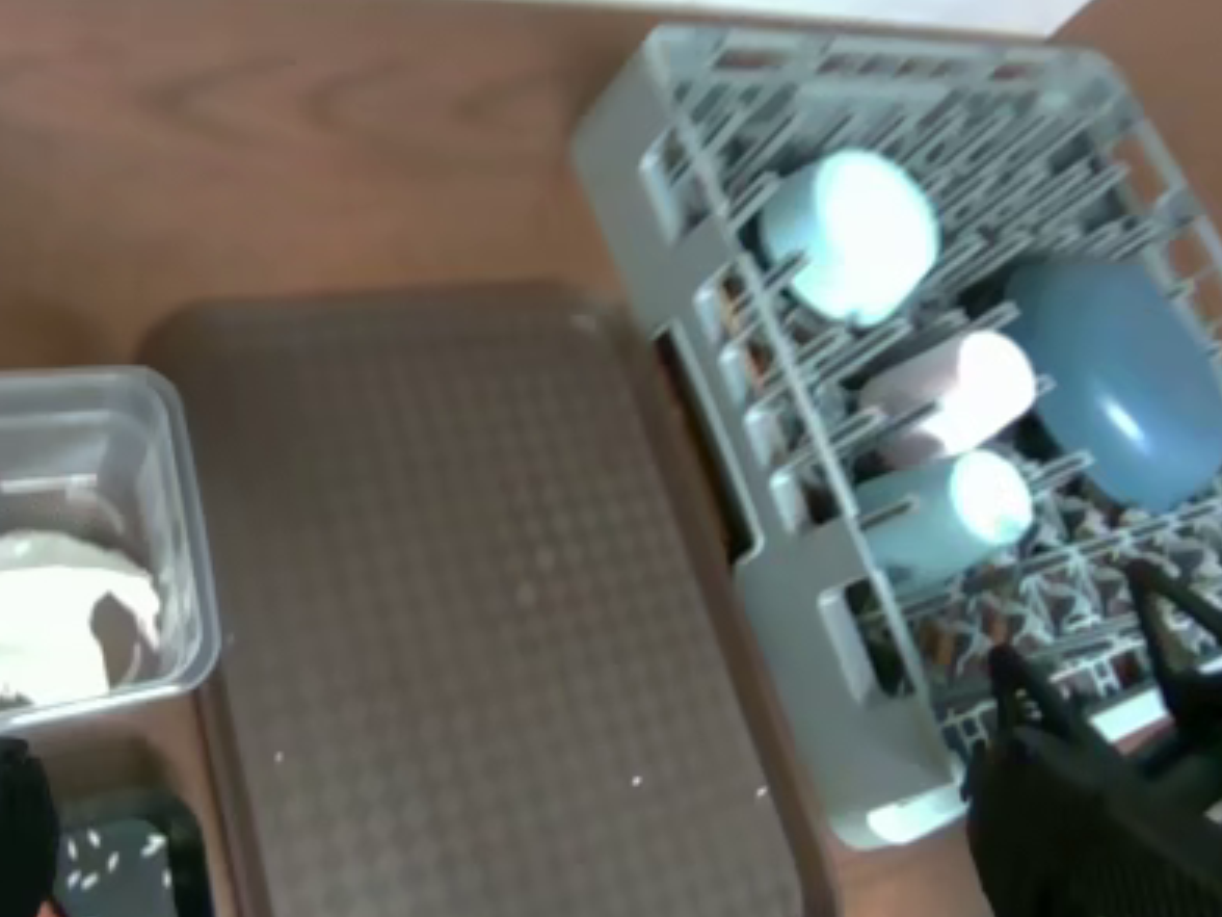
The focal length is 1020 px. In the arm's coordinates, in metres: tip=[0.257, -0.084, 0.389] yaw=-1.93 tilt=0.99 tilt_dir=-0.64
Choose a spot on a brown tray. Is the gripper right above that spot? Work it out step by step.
Brown tray: pixel (519, 821)
Where the gripper would land: (126, 908)
Offset right in the image ~ 0.177 m
Offset up in the image ~ 0.044 m
Image right, in the arm's axes = (cos(yaw), sin(yaw)) = (cos(-1.93), sin(-1.93)) = (-0.352, -0.936)
Image up, in the arm's axes = (-sin(yaw), cos(yaw)) = (0.936, -0.352)
Move = offset right * image right + offset up * image up = 0.177 * (-0.352, -0.936) + 0.044 * (0.936, -0.352) = (-0.021, -0.181) m
Goal = tip + move = (0.257, -0.084) + (-0.021, -0.181) = (0.236, -0.265) m
Distance to move = sqrt((-0.021)**2 + (-0.181)**2) = 0.182 m
Lined up (within 0.02 m)? 0.182 >= 0.02, so no
